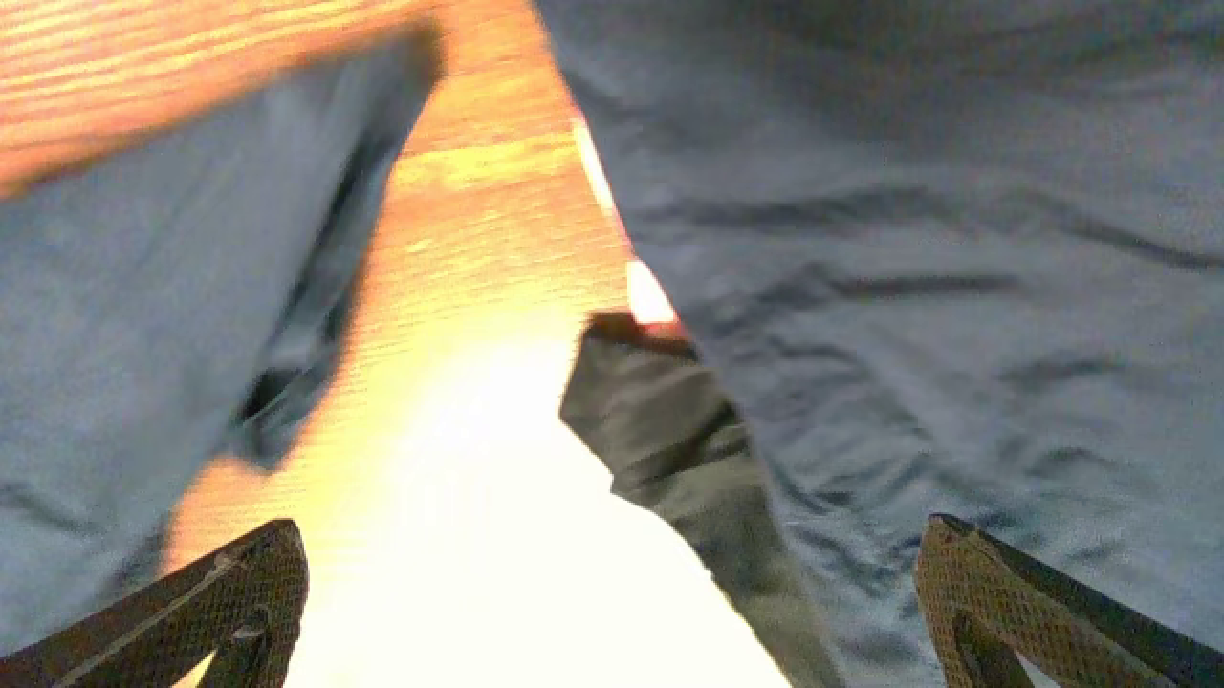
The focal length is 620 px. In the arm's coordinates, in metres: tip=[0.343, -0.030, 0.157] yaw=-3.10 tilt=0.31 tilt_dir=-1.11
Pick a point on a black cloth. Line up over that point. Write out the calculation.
Black cloth: at (647, 411)
Going straight down, the gripper lands at: (658, 376)
Error right in the image ≈ -0.005 m
Error up in the image ≈ -0.015 m
Image right, in the arm's axes = (cos(yaw), sin(yaw)) = (cos(-3.10), sin(-3.10)) = (-0.999, -0.042)
Image up, in the arm's axes = (-sin(yaw), cos(yaw)) = (0.042, -0.999)
Move = error right · image right + error up · image up = -0.005 · (-0.999, -0.042) + (-0.015) · (0.042, -0.999) = (0.004, 0.015) m
Target = tip + move = (0.343, -0.030) + (0.004, 0.015) = (0.347, -0.015) m
Length of the move = √(0.004² + 0.015²) = 0.016 m
Lined up before the move (within 0.02 m)? 0.016 < 0.02, so yes
